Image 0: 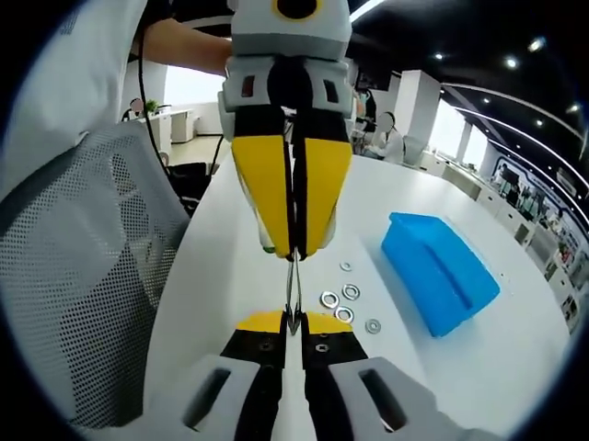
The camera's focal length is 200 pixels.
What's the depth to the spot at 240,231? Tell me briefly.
Maybe 0.241 m.
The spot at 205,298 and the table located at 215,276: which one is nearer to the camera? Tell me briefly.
The spot at 205,298 is nearer.
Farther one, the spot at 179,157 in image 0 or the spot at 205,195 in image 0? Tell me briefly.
It would be the spot at 179,157 in image 0.
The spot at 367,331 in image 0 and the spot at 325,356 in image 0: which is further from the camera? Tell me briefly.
The spot at 367,331 in image 0, by depth.
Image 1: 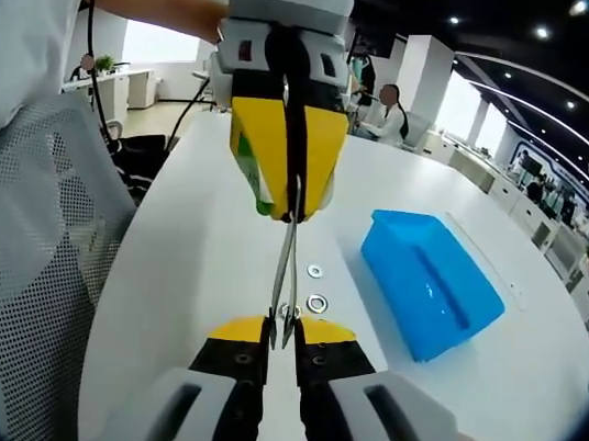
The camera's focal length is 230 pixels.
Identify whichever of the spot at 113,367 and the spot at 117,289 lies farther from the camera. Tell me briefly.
I think the spot at 117,289.
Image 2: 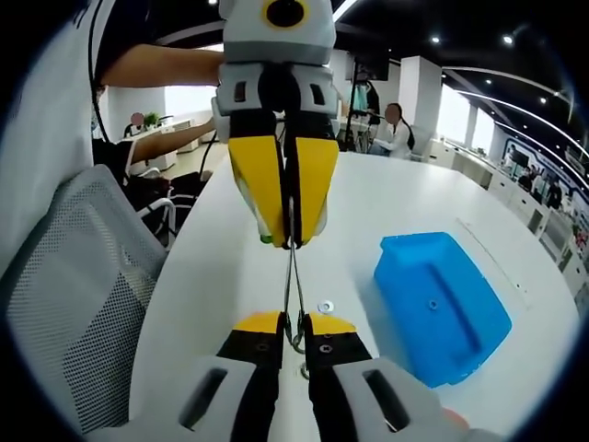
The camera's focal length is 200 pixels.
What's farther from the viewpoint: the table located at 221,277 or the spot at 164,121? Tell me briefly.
My answer is the spot at 164,121.
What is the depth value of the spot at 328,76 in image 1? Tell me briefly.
0.103 m or so.
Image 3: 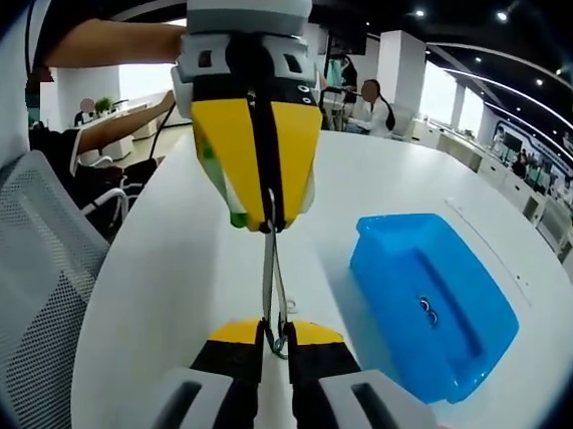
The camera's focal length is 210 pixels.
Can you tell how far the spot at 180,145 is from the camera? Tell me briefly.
Around 0.475 m.
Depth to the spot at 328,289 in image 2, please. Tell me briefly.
I'd say 0.201 m.
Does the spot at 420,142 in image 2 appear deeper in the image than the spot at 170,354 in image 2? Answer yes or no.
Yes
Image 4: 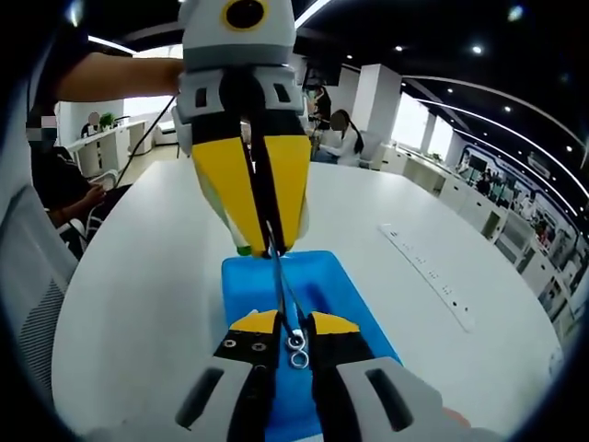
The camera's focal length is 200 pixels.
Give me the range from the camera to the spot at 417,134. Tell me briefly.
I'd say 4.168 m.
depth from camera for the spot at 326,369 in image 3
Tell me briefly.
Close to 0.062 m.
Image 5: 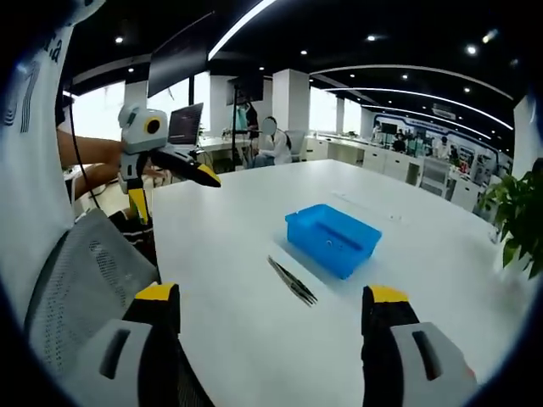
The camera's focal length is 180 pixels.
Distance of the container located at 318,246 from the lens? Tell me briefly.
Somewhere near 0.303 m.
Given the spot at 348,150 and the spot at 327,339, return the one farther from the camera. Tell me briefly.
The spot at 348,150 lies farther out.
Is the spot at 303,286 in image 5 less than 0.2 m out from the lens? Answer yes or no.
No
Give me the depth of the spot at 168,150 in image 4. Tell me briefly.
It's 3.183 m away.
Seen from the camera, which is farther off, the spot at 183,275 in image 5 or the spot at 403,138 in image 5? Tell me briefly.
The spot at 403,138 in image 5 is more distant.
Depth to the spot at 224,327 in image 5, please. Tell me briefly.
It's about 0.190 m away.
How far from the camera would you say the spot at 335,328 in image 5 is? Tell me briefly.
About 0.188 m.
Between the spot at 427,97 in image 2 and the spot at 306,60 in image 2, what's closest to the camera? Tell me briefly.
Should be the spot at 306,60 in image 2.
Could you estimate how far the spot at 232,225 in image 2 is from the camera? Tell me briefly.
Looks like 0.287 m.
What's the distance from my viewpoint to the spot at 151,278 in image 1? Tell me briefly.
Estimated at 0.167 m.
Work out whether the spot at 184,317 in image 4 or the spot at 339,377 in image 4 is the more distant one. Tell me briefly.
It's the spot at 184,317 in image 4.
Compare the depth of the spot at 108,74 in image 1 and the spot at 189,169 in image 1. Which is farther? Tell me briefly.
The spot at 108,74 in image 1 lies farther out.
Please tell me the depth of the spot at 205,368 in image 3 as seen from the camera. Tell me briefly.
0.057 m from the camera.
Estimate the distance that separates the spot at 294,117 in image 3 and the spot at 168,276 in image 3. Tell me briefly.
That's roughly 0.173 m.
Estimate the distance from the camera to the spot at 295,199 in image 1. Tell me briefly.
Around 0.083 m.
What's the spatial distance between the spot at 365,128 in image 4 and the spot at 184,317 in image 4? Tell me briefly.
Roughly 4.169 m.
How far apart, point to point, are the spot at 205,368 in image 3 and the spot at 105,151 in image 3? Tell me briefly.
Around 3.522 m, point to point.
